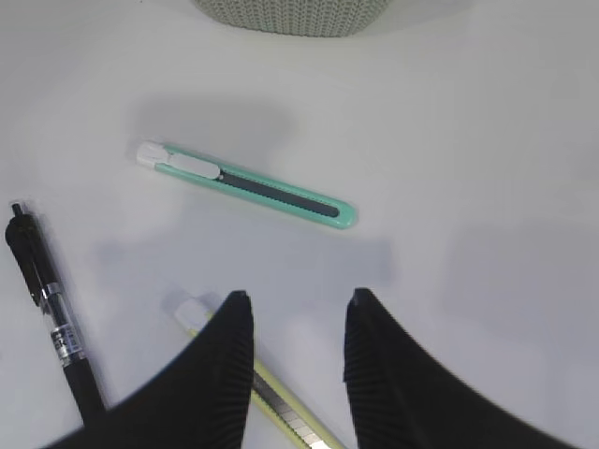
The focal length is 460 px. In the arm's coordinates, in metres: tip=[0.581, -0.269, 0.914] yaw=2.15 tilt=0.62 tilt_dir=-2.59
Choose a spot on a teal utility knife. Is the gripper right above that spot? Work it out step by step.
Teal utility knife: pixel (169, 159)
Where the gripper would land: (286, 299)
Error right in the image ≈ -0.066 m
Error up in the image ≈ 0.078 m
Image right, in the arm's axes = (cos(yaw), sin(yaw)) = (cos(2.15), sin(2.15)) = (-0.547, 0.837)
Image up, in the arm's axes = (-sin(yaw), cos(yaw)) = (-0.837, -0.547)
Move = error right * image right + error up * image up = -0.066 * (-0.547, 0.837) + 0.078 * (-0.837, -0.547) = (-0.029, -0.098) m
Target = tip + move = (0.581, -0.269) + (-0.029, -0.098) = (0.552, -0.367) m
Distance to move = sqrt((-0.029)^2 + (-0.098)^2) = 0.102 m
Lined up (within 0.02 m)? 0.102 >= 0.02, so no
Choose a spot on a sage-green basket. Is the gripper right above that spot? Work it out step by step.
Sage-green basket: pixel (300, 18)
Where the gripper would land: (286, 299)
Error right in the image ≈ 0.008 m
Error up in the image ≈ 0.162 m
Image right, in the arm's axes = (cos(yaw), sin(yaw)) = (cos(2.15), sin(2.15)) = (-0.547, 0.837)
Image up, in the arm's axes = (-sin(yaw), cos(yaw)) = (-0.837, -0.547)
Move = error right * image right + error up * image up = 0.008 * (-0.547, 0.837) + 0.162 * (-0.837, -0.547) = (-0.140, -0.082) m
Target = tip + move = (0.581, -0.269) + (-0.140, -0.082) = (0.441, -0.351) m
Distance to move = sqrt((-0.140)^2 + (-0.082)^2) = 0.162 m
Lined up (within 0.02 m)? 0.162 >= 0.02, so no
